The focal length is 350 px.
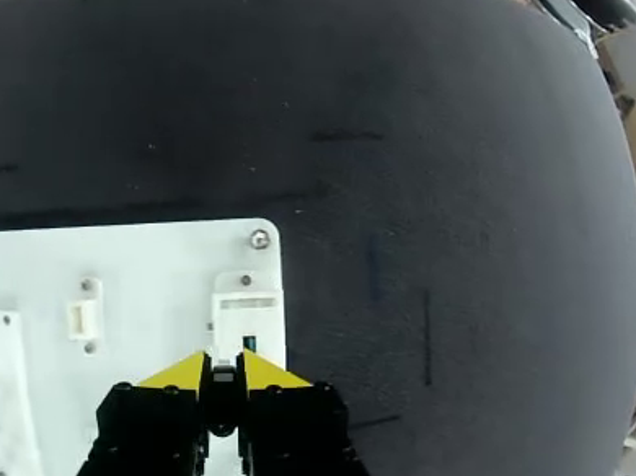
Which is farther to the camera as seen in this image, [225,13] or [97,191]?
[225,13]

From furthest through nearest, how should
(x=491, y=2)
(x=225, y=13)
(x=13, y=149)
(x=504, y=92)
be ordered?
(x=491, y=2) → (x=504, y=92) → (x=225, y=13) → (x=13, y=149)

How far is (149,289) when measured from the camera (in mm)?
147

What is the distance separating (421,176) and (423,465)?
7.04 inches

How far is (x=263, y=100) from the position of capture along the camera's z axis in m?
0.18

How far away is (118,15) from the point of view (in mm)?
168

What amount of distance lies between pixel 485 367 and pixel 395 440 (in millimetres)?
73

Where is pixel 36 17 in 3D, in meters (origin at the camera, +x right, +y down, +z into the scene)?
(-0.197, -0.170, 0.152)

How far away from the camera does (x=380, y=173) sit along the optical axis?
192 millimetres

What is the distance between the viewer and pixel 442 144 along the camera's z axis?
0.21 metres

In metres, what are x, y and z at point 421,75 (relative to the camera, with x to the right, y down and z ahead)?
(0.076, -0.108, 0.211)

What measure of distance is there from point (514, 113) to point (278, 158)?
7.74 inches

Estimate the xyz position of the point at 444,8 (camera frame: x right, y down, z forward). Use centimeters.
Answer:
(12.0, -18.8, 23.2)

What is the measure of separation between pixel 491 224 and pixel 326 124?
0.12 meters

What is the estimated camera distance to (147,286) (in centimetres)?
14.7

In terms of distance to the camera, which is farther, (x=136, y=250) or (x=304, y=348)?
(x=304, y=348)

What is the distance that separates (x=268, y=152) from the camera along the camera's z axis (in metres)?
0.18

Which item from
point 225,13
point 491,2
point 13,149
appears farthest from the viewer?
point 491,2

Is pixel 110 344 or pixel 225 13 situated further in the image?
pixel 225 13

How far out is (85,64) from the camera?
159 mm

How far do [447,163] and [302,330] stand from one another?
0.437 feet

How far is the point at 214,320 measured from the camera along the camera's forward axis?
0.440 feet
